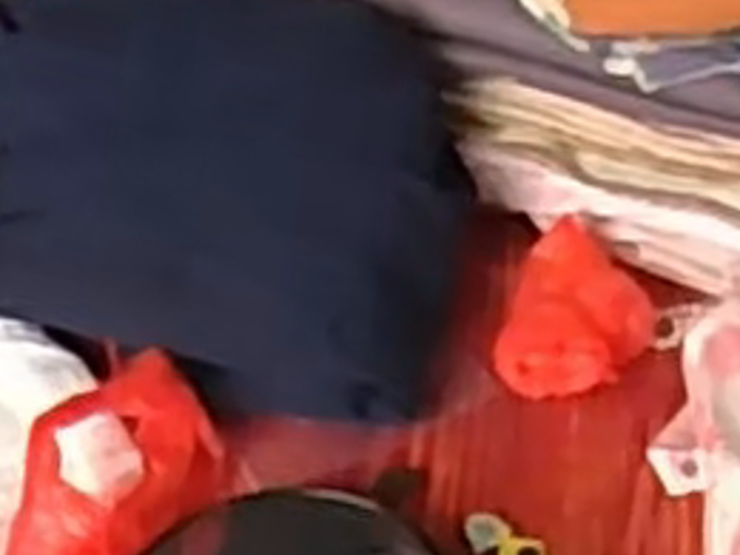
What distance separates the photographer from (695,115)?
3.384ft

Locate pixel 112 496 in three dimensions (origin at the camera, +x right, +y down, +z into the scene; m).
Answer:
(-0.123, 0.105, 0.927)

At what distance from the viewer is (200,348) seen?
990 mm

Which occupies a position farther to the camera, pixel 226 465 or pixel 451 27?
pixel 451 27

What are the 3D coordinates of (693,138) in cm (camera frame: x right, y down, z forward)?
(17.7, -7.7, 103.8)

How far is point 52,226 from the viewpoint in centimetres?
97.1

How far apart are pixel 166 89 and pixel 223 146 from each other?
40 millimetres

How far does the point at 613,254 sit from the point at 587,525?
0.178 metres

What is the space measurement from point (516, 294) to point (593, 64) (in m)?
0.132

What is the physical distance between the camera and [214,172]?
3.249ft

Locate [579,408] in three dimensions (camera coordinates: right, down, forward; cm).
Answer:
(11.2, 7.0, 101.7)

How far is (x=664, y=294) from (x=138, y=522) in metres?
0.343

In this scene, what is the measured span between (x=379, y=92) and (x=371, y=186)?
51 mm

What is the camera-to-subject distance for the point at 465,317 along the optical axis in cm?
104.0

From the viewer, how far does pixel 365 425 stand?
99.5 centimetres

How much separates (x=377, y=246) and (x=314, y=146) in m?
0.061

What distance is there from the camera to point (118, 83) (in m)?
0.993

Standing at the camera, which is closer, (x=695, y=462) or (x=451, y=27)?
(x=695, y=462)

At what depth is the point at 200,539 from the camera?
92.7 cm

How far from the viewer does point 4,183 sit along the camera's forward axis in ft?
3.261

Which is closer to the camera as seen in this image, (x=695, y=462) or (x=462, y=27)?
(x=695, y=462)
